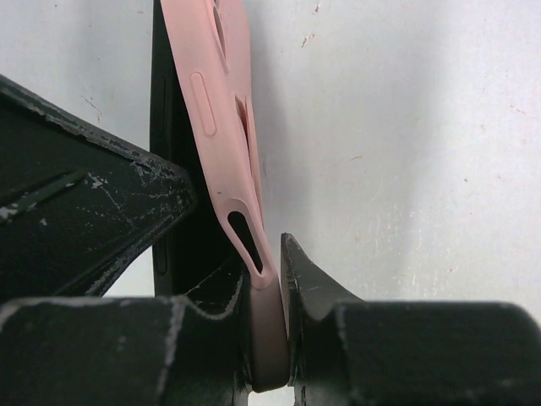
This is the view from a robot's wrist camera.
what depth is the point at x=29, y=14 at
Around 18.1 cm
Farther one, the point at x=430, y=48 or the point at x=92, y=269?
The point at x=430, y=48
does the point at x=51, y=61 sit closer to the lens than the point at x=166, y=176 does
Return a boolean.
False
